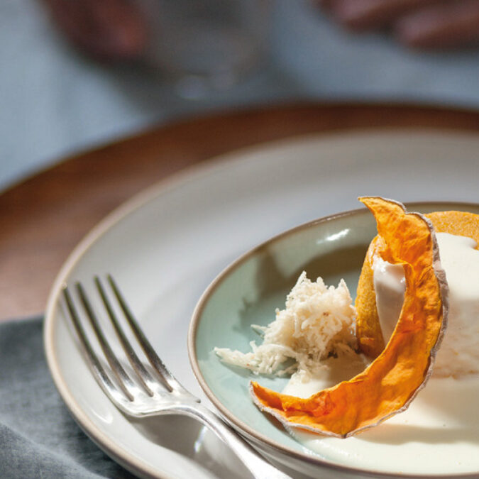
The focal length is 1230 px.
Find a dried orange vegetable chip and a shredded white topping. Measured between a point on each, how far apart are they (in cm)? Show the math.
Dried orange vegetable chip: at (399, 350), depth ≈ 42.3 cm
Shredded white topping: at (302, 333), depth ≈ 45.1 cm
Difference across the image ≈ 3.5 cm
Depth difference = 45.1 − 42.3 = 2.8 cm
Total distance = √(difference across the image² + depth difference²) = √(3.5² + 2.8²) = 4.5 cm
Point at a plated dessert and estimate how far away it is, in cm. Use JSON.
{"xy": [422, 351], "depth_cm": 41.7}
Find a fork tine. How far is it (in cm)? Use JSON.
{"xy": [106, 346], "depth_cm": 45.2}
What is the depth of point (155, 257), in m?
0.520
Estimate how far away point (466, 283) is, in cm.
44.5
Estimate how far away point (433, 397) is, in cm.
43.8
